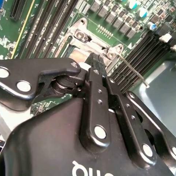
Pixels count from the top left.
> In three-dimensional space, how far apart are pixel column 47, row 19 and pixel column 31, row 121 (centimeters)?
About 13.9 cm.
> Need the closer of pixel column 80, row 52 and pixel column 0, row 111 to the camera.
Pixel column 0, row 111 sits closer.
> How much extra depth does pixel column 162, row 156 have over pixel column 31, row 121 (centimeters)?
Roughly 2.8 cm.
> How far off is pixel column 165, row 50 from pixel column 0, row 111 (centimeters)?
It's about 19.4 cm.
> Depth of pixel column 47, row 19 from the viewer (centimeters)?
The depth is 16.4 cm.
